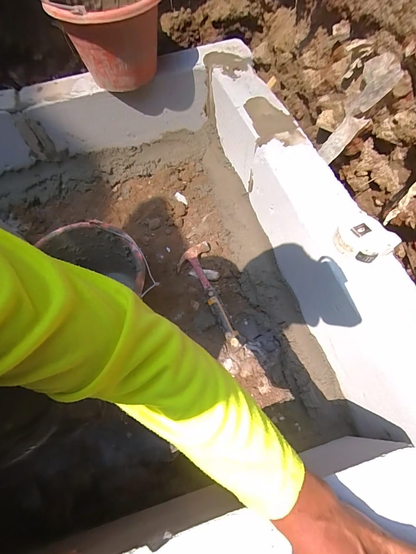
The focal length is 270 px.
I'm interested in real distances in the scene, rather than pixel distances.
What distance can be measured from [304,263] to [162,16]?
0.819m

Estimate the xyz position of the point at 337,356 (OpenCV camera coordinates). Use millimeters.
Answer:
(220, 136, 467)

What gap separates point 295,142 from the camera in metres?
0.547

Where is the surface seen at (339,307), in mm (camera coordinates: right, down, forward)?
(200, 46, 416)

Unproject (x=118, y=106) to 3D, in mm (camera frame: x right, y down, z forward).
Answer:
(-236, -448, 719)

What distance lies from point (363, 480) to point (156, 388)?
263 millimetres

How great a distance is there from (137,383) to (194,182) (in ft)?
2.359

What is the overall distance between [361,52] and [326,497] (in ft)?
2.075

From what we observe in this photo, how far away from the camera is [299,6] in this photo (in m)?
0.573

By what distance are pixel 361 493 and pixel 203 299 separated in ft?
1.495

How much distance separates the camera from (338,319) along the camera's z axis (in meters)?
0.432

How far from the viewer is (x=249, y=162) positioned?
637 mm

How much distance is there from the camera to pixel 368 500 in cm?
29.2

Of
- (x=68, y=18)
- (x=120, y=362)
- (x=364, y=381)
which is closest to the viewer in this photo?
(x=120, y=362)

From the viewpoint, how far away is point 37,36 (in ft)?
2.369

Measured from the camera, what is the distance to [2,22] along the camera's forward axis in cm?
67.6

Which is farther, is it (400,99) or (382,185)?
(382,185)

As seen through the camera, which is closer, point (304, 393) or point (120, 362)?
point (120, 362)

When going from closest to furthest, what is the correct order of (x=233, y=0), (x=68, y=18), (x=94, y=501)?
(x=94, y=501)
(x=68, y=18)
(x=233, y=0)

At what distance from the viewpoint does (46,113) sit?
0.688 meters

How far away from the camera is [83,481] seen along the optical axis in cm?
50.6

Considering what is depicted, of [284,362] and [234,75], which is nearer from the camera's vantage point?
[284,362]
